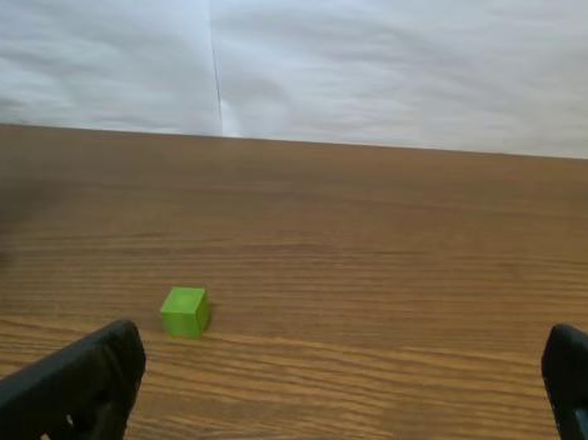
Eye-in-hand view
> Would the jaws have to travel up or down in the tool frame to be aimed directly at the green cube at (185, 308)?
For pointing at the green cube at (185, 308), the required vertical shift in the gripper frame is down.
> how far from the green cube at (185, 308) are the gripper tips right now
The separation between the fingertips and the green cube at (185, 308) measures 0.239 m.
